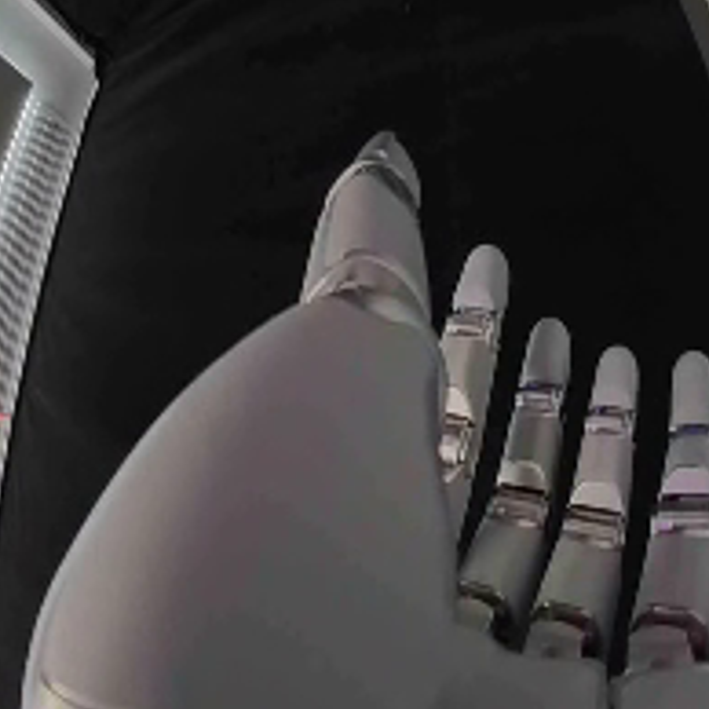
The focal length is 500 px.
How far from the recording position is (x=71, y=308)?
1.29m

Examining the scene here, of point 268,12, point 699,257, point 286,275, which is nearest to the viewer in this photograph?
point 699,257

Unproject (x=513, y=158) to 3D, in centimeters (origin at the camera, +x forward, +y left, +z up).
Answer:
(73.0, -24.9, 24.2)

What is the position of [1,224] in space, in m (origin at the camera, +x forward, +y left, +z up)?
(1.322, 1.121, 0.321)

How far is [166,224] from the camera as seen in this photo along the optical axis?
1.14m

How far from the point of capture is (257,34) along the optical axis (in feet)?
3.71

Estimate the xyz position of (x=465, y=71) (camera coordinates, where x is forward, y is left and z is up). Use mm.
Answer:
(805, -198, 396)

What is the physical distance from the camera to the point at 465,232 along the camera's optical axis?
2.444 ft

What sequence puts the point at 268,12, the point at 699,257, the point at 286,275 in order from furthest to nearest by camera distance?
1. the point at 268,12
2. the point at 286,275
3. the point at 699,257

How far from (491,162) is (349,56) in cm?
39.5

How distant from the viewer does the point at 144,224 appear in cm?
118.6

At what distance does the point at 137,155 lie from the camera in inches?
50.99

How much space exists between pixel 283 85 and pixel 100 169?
0.73m

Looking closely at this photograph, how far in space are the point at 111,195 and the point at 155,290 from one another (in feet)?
1.34

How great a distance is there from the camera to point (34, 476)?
1.22 meters

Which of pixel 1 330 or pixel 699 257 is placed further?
pixel 1 330

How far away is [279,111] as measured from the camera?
3.347ft

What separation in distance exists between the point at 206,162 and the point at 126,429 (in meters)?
0.53

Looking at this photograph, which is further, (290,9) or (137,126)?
(137,126)

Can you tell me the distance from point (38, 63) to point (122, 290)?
846 mm

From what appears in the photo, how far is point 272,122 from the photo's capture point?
1.02 m

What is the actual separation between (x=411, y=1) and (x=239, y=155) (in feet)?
1.50

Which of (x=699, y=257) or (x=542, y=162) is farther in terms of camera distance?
(x=542, y=162)
